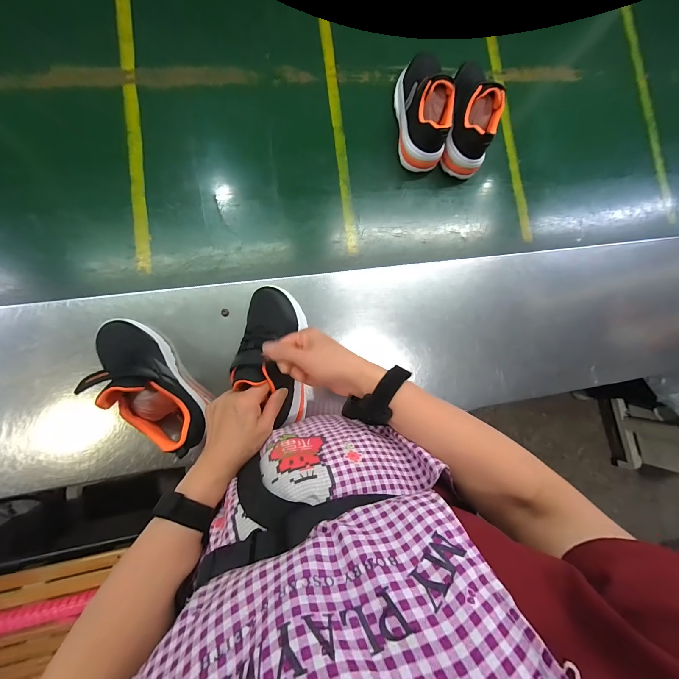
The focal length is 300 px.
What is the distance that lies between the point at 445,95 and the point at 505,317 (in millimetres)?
389

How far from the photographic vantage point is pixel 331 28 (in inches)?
22.04

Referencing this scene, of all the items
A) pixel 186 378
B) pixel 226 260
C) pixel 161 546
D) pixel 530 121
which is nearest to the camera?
pixel 161 546

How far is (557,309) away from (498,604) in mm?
555

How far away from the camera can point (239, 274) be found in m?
0.516

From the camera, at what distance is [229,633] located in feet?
0.541

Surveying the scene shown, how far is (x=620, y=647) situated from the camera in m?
0.138

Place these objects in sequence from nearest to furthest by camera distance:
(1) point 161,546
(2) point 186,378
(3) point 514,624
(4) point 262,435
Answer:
(3) point 514,624
(1) point 161,546
(4) point 262,435
(2) point 186,378

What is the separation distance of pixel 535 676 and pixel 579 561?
102 mm

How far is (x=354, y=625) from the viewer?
153 millimetres

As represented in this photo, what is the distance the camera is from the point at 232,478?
0.328m

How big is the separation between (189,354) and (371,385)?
306mm

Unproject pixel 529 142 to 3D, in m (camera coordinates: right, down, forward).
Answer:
(0.404, -0.420, 0.644)

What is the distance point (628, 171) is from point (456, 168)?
394 millimetres

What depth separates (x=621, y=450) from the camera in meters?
1.315

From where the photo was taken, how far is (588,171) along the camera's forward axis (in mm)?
622

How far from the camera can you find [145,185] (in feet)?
1.666

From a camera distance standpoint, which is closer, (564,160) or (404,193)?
(404,193)

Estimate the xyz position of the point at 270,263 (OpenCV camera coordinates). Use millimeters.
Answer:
(-120, -132, 526)

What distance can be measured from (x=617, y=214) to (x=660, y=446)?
111.3cm

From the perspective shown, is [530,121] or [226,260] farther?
[530,121]

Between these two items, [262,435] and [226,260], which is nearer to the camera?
[262,435]

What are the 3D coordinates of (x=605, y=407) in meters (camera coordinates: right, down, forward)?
(1.165, 0.296, 1.327)
